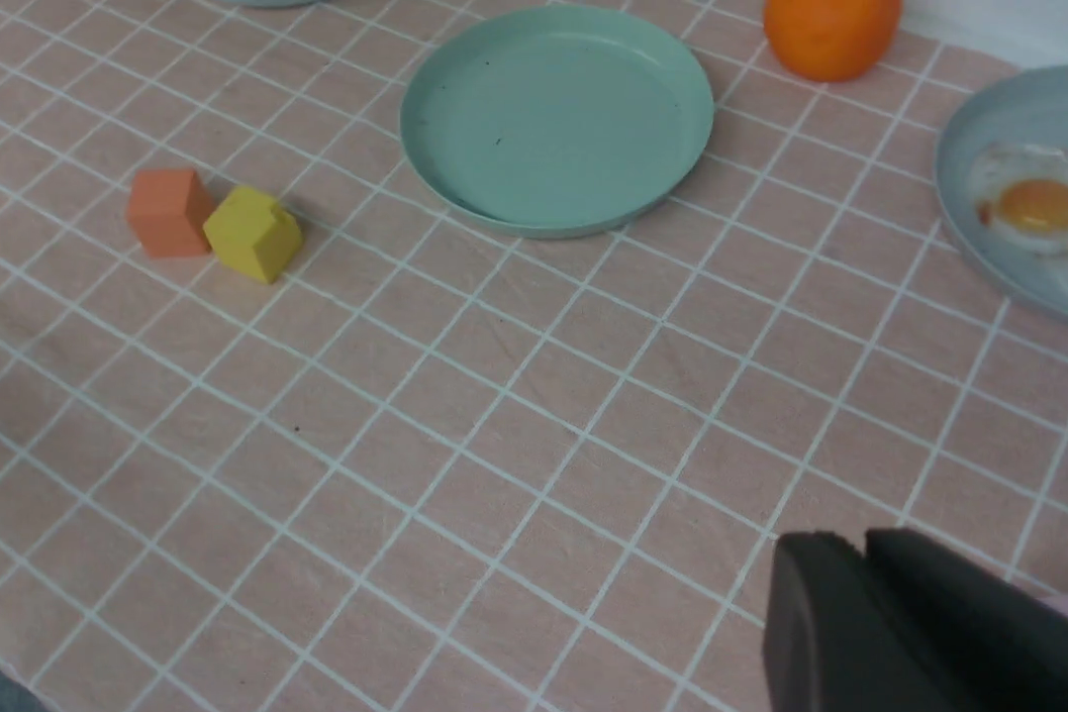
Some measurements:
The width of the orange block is 4.7 centimeters.
